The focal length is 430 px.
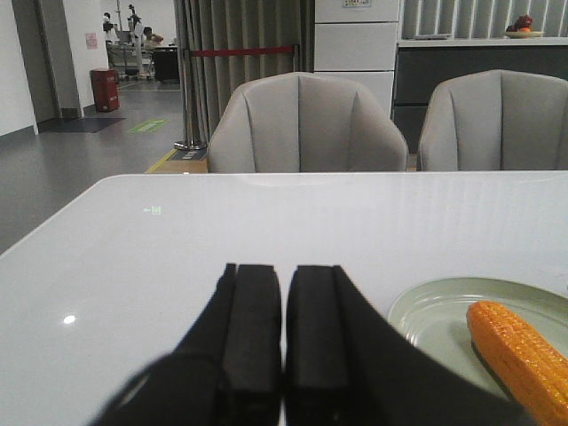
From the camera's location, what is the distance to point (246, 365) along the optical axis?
0.077 metres

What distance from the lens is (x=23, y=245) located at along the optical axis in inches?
22.88

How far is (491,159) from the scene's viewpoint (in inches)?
45.22

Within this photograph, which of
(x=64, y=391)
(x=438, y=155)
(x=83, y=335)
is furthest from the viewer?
(x=438, y=155)

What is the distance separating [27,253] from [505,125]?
1107 millimetres

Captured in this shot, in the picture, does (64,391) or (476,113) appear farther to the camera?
(476,113)

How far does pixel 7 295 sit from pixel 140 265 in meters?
0.140

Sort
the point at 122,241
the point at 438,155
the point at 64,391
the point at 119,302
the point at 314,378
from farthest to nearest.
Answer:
the point at 438,155 > the point at 122,241 > the point at 119,302 > the point at 64,391 > the point at 314,378

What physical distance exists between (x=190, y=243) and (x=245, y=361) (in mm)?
532

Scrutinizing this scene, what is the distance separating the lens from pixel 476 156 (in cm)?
114.0

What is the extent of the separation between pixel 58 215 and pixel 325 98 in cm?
69.9

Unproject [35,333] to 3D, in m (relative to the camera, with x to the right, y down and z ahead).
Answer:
(-0.239, 0.134, 0.420)

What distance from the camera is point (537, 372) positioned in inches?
11.69

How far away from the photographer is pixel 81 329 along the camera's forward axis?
423mm

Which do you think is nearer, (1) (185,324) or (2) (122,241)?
(1) (185,324)

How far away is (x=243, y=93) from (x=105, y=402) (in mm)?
876

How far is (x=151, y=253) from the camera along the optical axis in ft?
1.863

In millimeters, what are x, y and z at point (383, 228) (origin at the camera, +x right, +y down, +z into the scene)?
(143, 51, 626)

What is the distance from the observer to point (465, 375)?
1.143 feet

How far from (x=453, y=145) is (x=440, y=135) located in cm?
6.0

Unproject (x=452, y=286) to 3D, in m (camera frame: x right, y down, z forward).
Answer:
(0.168, 0.093, 0.440)

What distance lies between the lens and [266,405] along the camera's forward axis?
72 mm

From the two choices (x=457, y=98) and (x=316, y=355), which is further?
(x=457, y=98)
